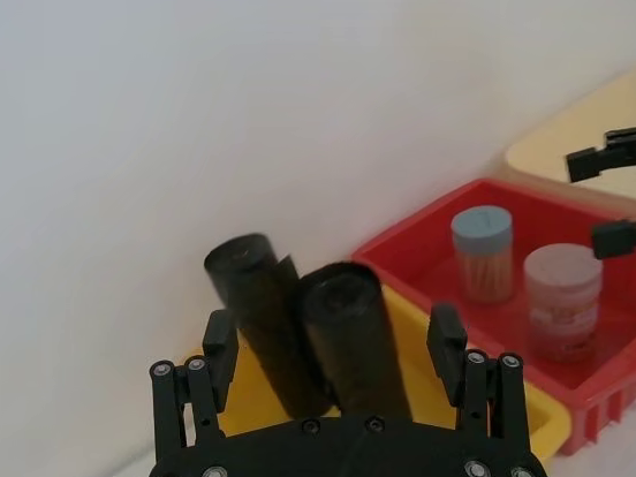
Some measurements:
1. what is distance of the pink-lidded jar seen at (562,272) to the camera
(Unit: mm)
315 millimetres.
